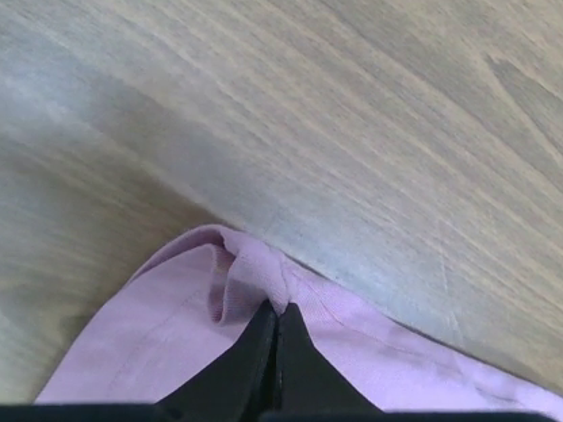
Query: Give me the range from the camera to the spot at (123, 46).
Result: Approximately 17.3 cm.
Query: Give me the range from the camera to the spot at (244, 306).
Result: Approximately 17.0 cm.
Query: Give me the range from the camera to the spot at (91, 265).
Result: Approximately 17.7 cm.
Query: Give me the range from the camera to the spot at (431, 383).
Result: Approximately 22.0 cm.
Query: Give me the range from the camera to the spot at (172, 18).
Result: Approximately 17.6 cm.
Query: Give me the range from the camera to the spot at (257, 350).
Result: Approximately 10.4 cm.
